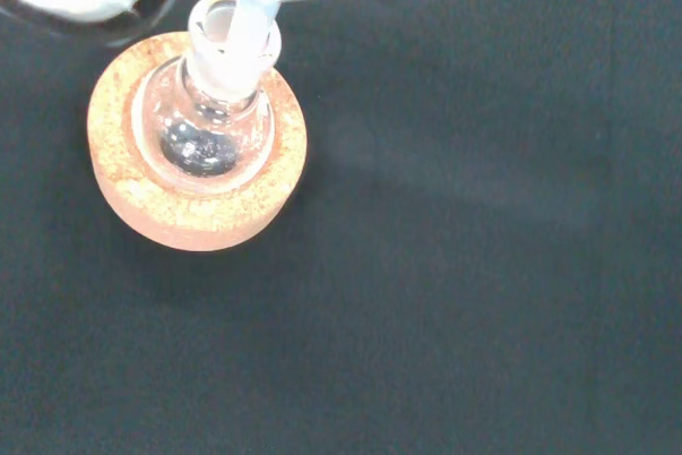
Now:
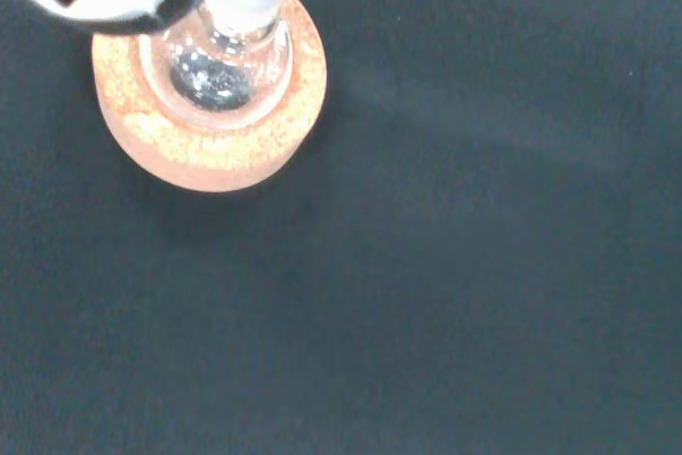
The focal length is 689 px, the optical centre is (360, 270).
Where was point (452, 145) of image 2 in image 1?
[429, 205]
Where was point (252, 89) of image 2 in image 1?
[238, 156]
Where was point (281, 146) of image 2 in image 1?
[263, 208]
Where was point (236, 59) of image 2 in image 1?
[222, 128]
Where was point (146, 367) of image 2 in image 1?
[133, 420]
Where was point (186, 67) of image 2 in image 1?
[174, 137]
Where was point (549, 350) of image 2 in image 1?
[526, 401]
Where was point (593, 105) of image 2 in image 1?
[562, 166]
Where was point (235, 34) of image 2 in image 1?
[220, 106]
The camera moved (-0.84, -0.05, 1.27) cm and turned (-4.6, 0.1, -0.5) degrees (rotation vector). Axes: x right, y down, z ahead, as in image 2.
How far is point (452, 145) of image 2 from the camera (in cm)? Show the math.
Match in image 1: (429, 205)
Lens distortion: small
Without the rotation = (429, 205) rotated by (4.6, -0.1, 0.5) degrees = (429, 149)
Shift in x = 429 − 452 = -23 px
Pixels from centre = 429 − 360 = 69 px
Depth = (focal length × move right − pixels from centre × move ahead) / shift = (689 × (-0.84) − 69 × 1.27) / (-23) = (-578.76 − 87.63) / (-23) = -666.39 / (-23) = 29.0 cm
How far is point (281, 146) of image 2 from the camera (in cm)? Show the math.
Match in image 1: (263, 208)
Lens distortion: small
Without the rotation = (263, 208) rotated by (4.6, -0.1, 0.5) degrees = (262, 151)
Shift in x = 262 − 281 = -19 px
Pixels from centre = 262 − 360 = -98 px
Depth = (focal length × move right − pixels from centre × move ahead) / shift = (689 × (-0.84) − (-98) × 1.27) / (-19) = (-578.76 − (-124.46)) / (-19) = -454.3 / (-19) = 23.9 cm
